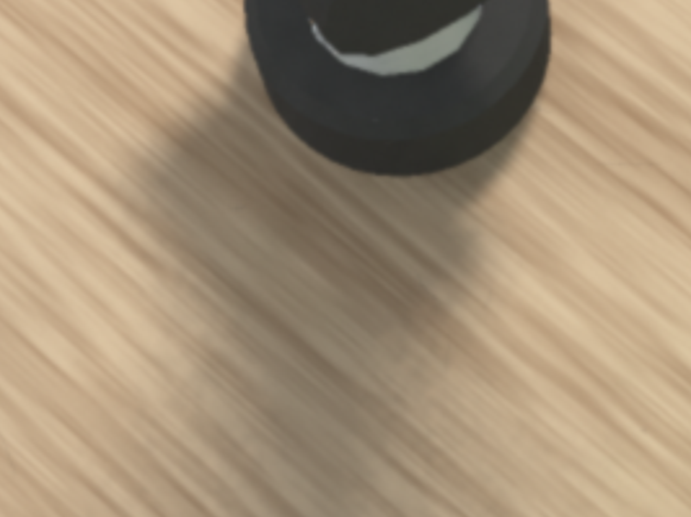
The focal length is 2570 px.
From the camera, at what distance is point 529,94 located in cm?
68.8

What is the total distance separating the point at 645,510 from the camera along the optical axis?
0.661 m

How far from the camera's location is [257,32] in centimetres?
67.9

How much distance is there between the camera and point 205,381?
2.248 ft

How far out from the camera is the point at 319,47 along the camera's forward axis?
0.675 m

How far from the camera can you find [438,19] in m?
0.622
